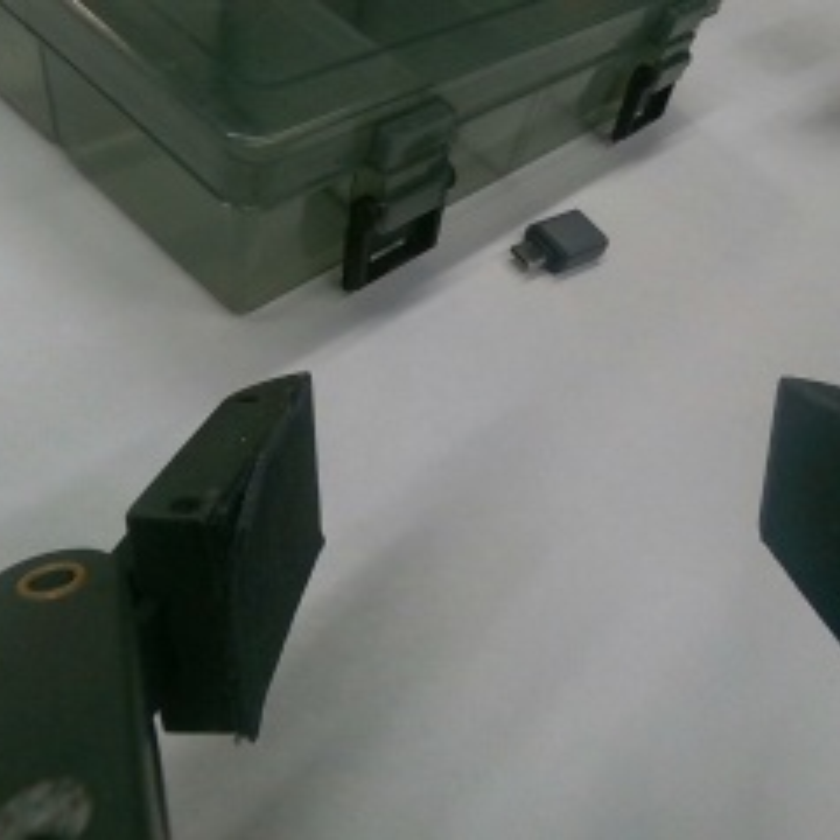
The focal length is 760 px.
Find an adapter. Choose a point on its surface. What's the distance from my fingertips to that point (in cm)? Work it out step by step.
Where the fingertips would meet: pixel (533, 433), depth ≈ 11.2 cm
Adapter: pixel (558, 243), depth ≈ 19.6 cm
Forward = object depth − fingertip depth = 19.6 − 11.2 = 8.4 cm
Right of the fingertips ≈ 1.4 cm
Down from the fingertips ≈ -4.8 cm
Total distance = √(forward² + right² + down²) = √(8.4² + 1.4² + (-4.8)²) = 9.8 cm
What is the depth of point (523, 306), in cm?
19.0
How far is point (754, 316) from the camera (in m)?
0.21
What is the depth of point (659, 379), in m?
0.19
